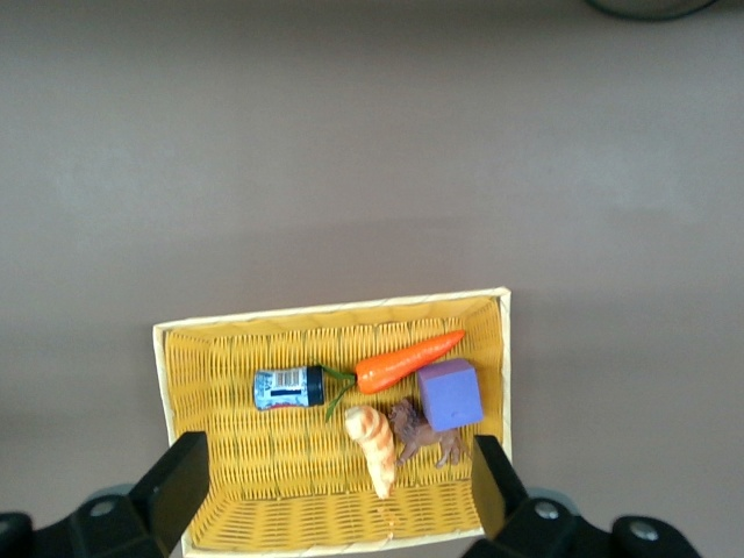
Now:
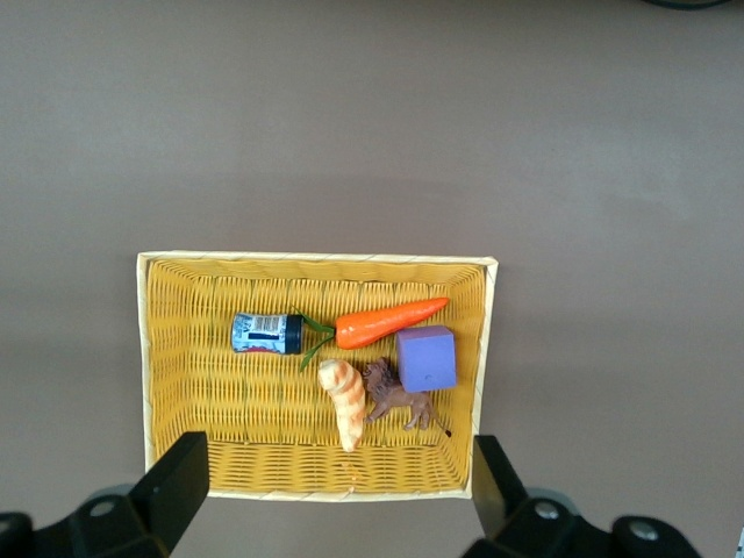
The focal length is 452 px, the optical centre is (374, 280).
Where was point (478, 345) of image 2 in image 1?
[500, 376]
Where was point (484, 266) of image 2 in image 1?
[497, 297]
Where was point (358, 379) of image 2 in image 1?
[384, 423]
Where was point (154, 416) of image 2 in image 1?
hidden
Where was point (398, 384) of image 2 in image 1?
[424, 422]
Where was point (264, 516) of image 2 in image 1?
out of view
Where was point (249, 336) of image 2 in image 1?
[271, 394]
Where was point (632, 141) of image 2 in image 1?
[627, 153]
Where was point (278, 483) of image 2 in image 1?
[316, 537]
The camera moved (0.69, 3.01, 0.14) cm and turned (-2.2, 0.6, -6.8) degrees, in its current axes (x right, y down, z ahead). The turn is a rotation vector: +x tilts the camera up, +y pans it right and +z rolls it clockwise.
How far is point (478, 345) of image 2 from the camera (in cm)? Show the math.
Same point in image 1: (500, 376)
Lens distortion: small
Without the rotation = (500, 376) rotated by (2.2, -0.6, 6.8) degrees = (483, 372)
Parallax in y = 372 − 345 = 27 px
Pixels from centre = 372 − 280 = 92 px
Depth = (focal length × move down − pixels from centre × move ahead) / parallax = (452 × 3.01 − 92 × 0.14) / 27 = (1360.52 − 12.88) / 27 = 1347.64 / 27 = 49.9 cm
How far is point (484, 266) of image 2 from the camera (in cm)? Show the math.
Same point in image 1: (497, 297)
Lens distortion: small
Without the rotation = (497, 297) rotated by (2.2, -0.6, 6.8) degrees = (490, 294)
Parallax in y = 294 − 266 = 28 px
Pixels from centre = 294 − 280 = 14 px
Depth = (focal length × move down − pixels from centre × move ahead) / parallax = (452 × 3.01 − 14 × 0.14) / 28 = (1360.52 − 1.96) / 28 = 1358.56 / 28 = 48.5 cm
